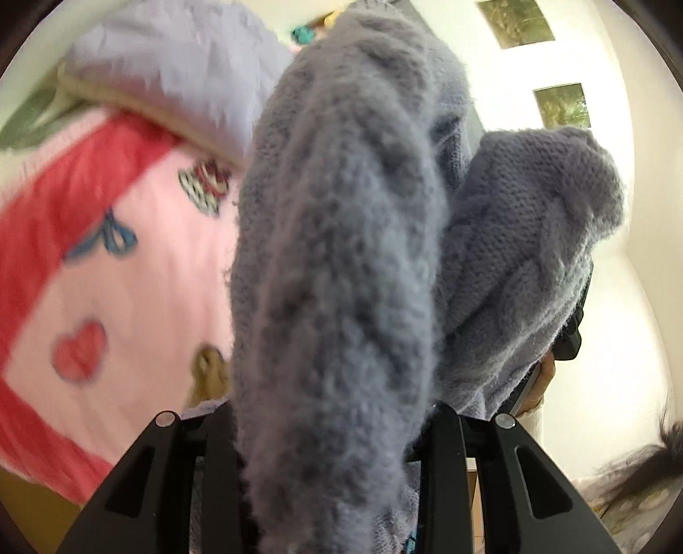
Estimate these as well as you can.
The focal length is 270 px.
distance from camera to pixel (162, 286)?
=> 29.3 centimetres
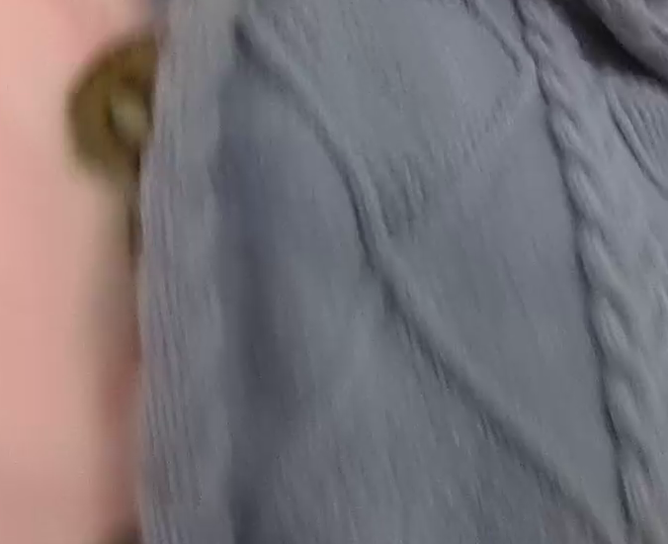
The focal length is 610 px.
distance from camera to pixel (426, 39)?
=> 18.2 centimetres
